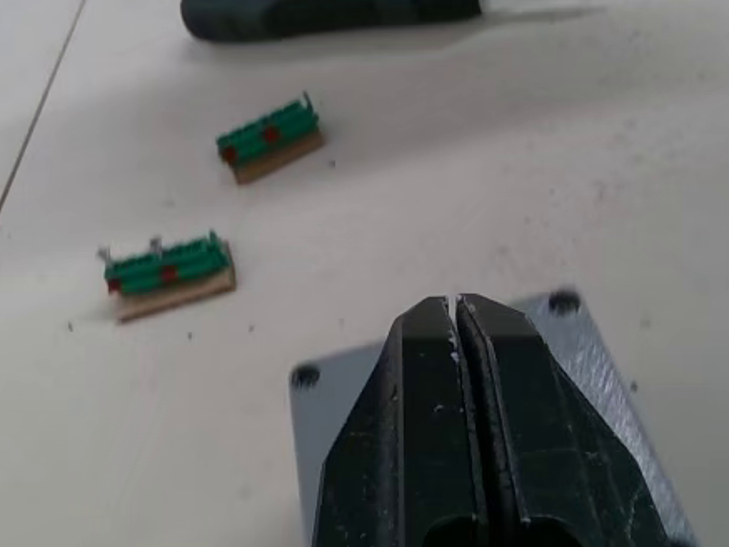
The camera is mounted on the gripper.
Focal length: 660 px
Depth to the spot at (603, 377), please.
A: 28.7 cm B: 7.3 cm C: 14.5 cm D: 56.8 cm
C: 14.5 cm
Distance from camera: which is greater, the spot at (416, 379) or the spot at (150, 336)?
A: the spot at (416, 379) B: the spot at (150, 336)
B: the spot at (150, 336)
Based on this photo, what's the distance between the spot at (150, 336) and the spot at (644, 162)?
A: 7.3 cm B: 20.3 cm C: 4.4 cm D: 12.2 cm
B: 20.3 cm
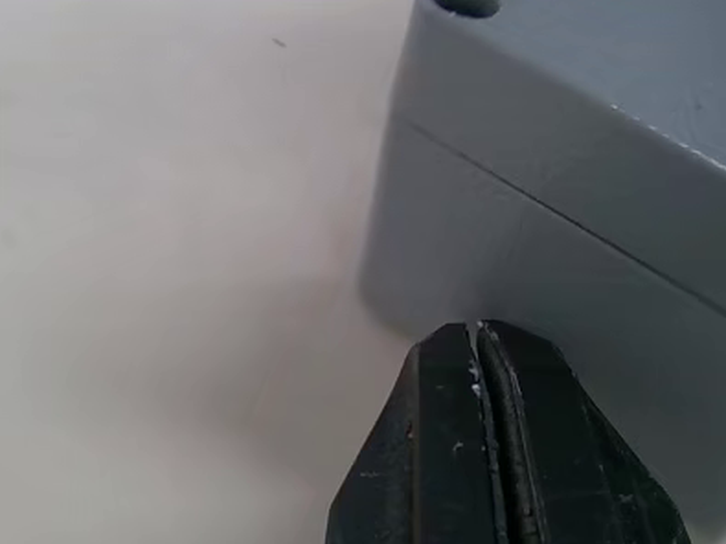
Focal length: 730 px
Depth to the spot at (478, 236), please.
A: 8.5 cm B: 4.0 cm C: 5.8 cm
A: 8.5 cm
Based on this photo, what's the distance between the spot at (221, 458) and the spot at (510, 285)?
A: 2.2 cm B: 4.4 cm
B: 4.4 cm
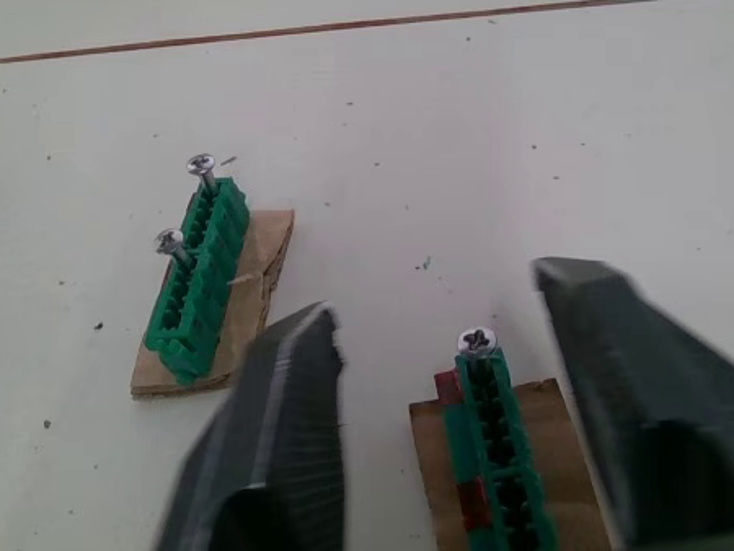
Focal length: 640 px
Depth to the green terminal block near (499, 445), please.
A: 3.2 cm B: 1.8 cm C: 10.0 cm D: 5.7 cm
C: 10.0 cm
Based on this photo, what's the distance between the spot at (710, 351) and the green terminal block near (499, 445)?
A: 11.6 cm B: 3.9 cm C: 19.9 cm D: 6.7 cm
B: 3.9 cm
